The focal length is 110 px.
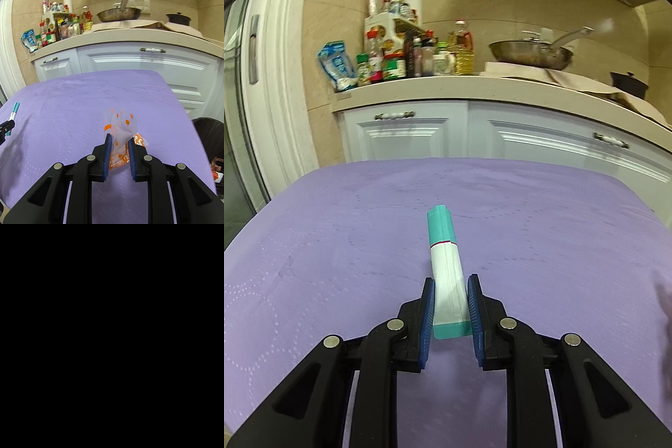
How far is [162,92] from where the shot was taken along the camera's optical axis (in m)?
0.266

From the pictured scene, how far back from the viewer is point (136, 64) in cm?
49.1

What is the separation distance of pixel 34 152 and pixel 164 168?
225 mm

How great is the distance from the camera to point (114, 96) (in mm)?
270

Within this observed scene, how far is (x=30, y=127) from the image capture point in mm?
220

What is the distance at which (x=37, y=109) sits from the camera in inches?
10.86

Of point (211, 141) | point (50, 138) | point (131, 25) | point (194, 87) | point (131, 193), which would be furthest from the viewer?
point (194, 87)

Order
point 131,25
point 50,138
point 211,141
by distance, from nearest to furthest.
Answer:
point 50,138, point 211,141, point 131,25

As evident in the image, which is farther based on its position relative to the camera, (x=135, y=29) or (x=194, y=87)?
(x=194, y=87)

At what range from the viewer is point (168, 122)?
0.187 m

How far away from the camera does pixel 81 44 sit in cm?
45.7

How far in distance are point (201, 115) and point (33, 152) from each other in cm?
89.0

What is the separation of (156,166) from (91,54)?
572 mm

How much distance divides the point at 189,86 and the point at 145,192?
0.594 meters

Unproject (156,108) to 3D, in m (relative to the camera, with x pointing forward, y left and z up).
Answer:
(0.220, -0.096, 0.007)

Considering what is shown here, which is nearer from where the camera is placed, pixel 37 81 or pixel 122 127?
pixel 122 127

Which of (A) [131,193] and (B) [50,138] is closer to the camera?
(A) [131,193]

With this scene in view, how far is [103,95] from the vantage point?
0.283 meters

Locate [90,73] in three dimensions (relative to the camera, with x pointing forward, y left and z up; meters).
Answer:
(0.423, 0.092, 0.157)

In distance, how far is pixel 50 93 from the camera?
1.109ft

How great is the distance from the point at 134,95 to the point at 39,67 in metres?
0.722

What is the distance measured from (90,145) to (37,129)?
0.149 metres

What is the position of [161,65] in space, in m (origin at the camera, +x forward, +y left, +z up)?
(0.460, -0.241, 0.227)
